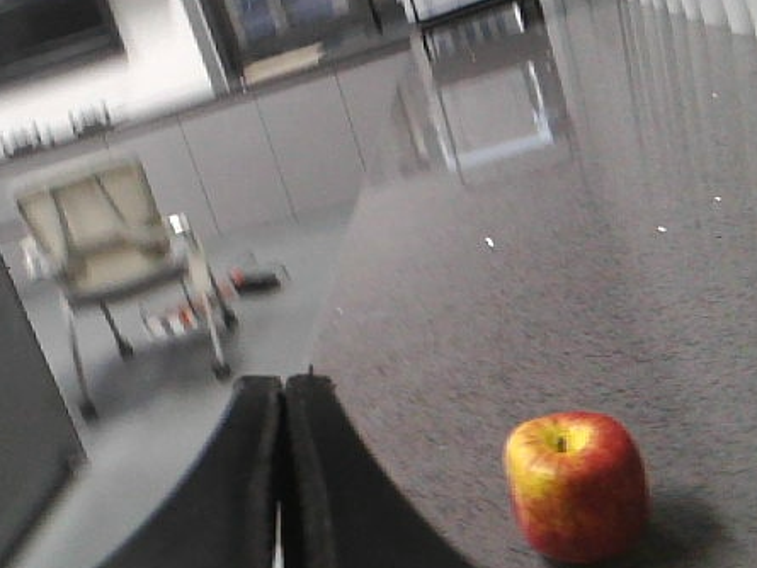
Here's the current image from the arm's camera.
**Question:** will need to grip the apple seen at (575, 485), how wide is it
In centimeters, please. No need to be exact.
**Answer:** 6 cm

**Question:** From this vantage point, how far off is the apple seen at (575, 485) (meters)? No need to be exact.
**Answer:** 0.40 m

